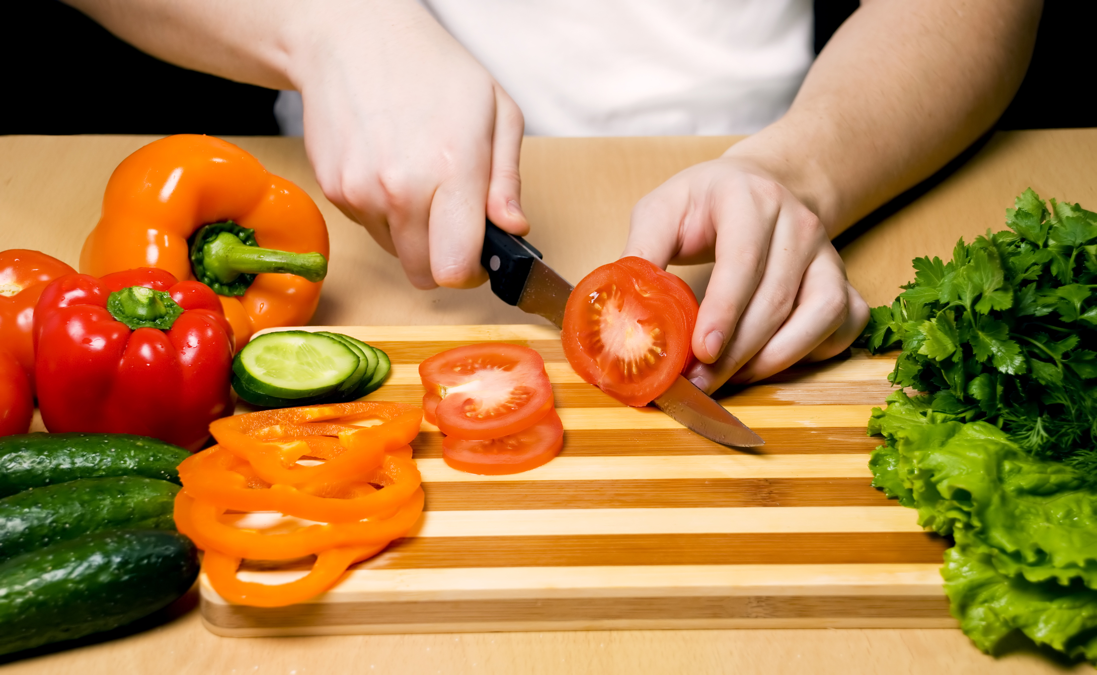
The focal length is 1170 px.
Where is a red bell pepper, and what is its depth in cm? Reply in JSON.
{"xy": [133, 356], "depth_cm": 47.5}
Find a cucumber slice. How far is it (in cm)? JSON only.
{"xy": [294, 365], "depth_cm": 51.1}
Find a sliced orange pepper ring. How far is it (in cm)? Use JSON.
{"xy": [295, 501], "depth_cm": 42.6}
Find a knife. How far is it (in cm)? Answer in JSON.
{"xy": [551, 299], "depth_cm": 54.4}
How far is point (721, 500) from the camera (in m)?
0.468
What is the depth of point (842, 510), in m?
0.465
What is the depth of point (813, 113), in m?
0.624
